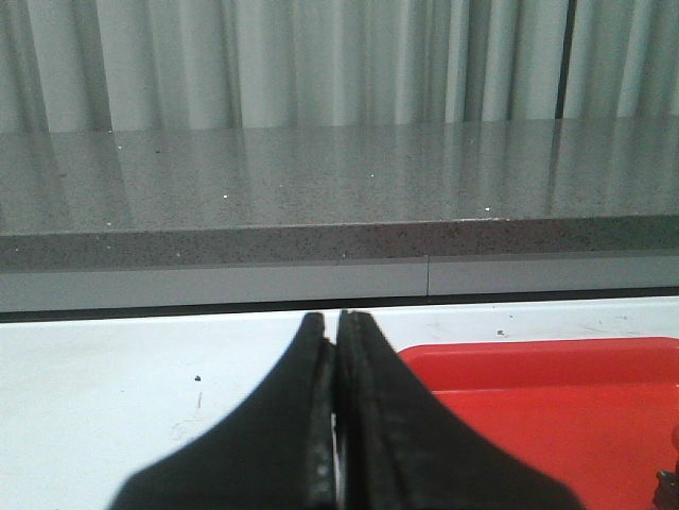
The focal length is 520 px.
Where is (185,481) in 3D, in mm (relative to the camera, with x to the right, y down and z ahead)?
(-17, 28, 58)

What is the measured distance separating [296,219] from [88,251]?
21.1cm

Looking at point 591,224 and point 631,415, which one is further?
point 591,224

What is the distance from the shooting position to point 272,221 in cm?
53.8

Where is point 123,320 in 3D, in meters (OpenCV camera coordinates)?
(-0.227, 0.093, 0.548)

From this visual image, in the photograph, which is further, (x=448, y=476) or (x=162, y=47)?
(x=162, y=47)

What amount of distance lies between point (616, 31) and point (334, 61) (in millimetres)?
588

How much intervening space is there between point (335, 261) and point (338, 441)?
1.484 feet

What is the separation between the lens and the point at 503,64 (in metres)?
1.088

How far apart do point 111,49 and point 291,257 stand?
0.744 metres

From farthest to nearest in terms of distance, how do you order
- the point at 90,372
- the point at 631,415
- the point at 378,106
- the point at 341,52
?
the point at 378,106 → the point at 341,52 → the point at 90,372 → the point at 631,415

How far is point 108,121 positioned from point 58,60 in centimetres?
14.6

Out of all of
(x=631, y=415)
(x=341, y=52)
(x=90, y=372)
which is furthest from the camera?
(x=341, y=52)

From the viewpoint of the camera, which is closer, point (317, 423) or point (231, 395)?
point (317, 423)

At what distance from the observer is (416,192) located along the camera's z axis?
0.624 m

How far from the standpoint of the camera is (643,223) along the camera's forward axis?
0.526m

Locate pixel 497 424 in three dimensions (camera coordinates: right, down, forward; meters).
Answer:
(0.114, 0.140, 0.380)

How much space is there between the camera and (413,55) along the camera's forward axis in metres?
1.062

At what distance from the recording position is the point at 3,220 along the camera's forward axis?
56.5 centimetres

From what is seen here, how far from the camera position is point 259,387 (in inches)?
3.39

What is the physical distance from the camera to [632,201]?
0.567m

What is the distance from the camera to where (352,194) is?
62.2cm

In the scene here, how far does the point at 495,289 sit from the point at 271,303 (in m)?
0.244
